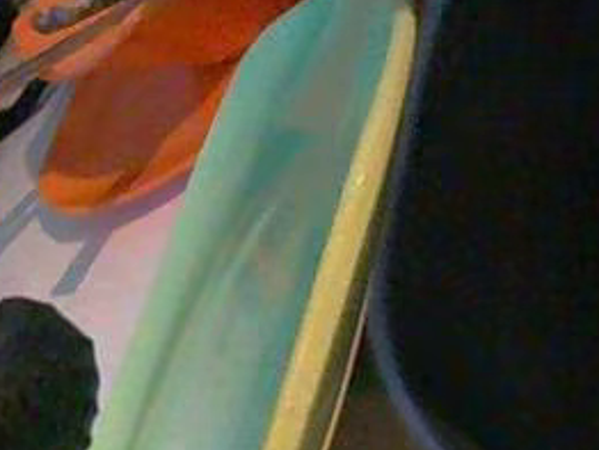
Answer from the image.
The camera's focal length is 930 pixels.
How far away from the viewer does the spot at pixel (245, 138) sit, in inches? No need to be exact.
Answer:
9in
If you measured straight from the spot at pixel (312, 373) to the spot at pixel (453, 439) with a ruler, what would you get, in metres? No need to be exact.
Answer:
0.13m
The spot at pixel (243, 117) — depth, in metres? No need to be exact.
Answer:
0.23m
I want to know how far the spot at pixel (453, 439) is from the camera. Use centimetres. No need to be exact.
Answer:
23cm
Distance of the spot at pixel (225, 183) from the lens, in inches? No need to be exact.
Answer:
9in
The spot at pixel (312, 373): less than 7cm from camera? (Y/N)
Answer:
N
